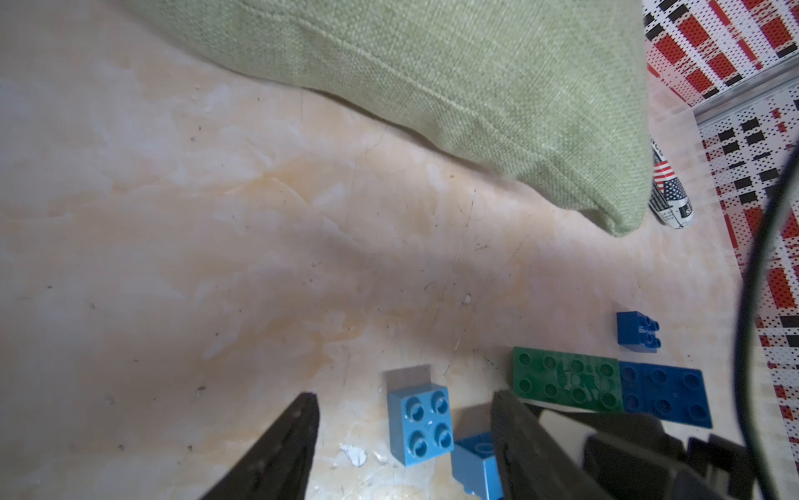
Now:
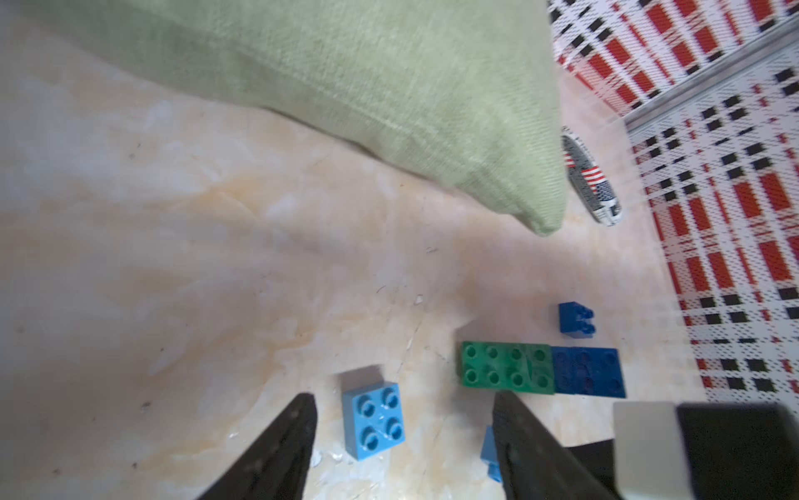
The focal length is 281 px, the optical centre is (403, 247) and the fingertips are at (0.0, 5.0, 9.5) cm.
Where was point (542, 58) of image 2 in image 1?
[635, 28]
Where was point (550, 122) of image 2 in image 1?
[640, 104]
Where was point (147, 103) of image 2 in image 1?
[208, 87]
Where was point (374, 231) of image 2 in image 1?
[422, 224]
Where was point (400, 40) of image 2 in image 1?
[479, 7]
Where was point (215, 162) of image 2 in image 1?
[269, 147]
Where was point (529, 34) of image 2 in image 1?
[622, 0]
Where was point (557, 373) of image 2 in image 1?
[626, 391]
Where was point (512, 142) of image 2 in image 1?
[595, 126]
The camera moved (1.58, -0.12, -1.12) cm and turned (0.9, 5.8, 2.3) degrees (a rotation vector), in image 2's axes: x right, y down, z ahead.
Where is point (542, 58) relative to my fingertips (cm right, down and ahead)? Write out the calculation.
Match in image 1: (635, 28)
Lens distortion: small
With the camera's turn undone = (635, 28) rotated by (-0.9, -5.8, -2.3) degrees = (581, 42)
Disparity in x = 581 − 542 = 39 px
Pixels from centre = 581 − 403 = 178 px
Depth = (focal length × move right − pixels from centre × move ahead) ÷ disparity = (281 × 1.58 − 178 × (-1.12)) ÷ 39 = (443.98 − (-199.36)) ÷ 39 = 643.34 ÷ 39 = 16.5 cm
Right of the camera ≈ 8.2 cm
Down from the camera ≈ -10.4 cm
From the fingertips = (right, down, depth) − fingertips = (8.2, -10.4, 16.5) − (0.0, 5.0, 9.5) = (8.2, -15.4, 7.0) cm
Between the fingers? no
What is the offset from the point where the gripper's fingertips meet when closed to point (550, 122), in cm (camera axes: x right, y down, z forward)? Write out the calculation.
Match in image 1: (640, 104)
Lens distortion: small
With the camera's turn undone = (640, 104) rotated by (-0.9, -5.8, -2.3) degrees = (588, 112)
Disparity in x = 588 − 550 = 38 px
Pixels from centre = 588 − 403 = 185 px
Depth = (focal length × move right − pixels from centre × move ahead) ÷ disparity = (281 × 1.58 − 185 × (-1.12)) ÷ 38 = (443.98 − (-207.2)) ÷ 38 = 651.18 ÷ 38 = 17.1 cm
Right of the camera ≈ 8.9 cm
Down from the camera ≈ -7.1 cm
From the fingertips = (right, down, depth) − fingertips = (8.9, -7.1, 17.1) − (0.0, 5.0, 9.5) = (8.9, -12.1, 7.6) cm
Between the fingers? no
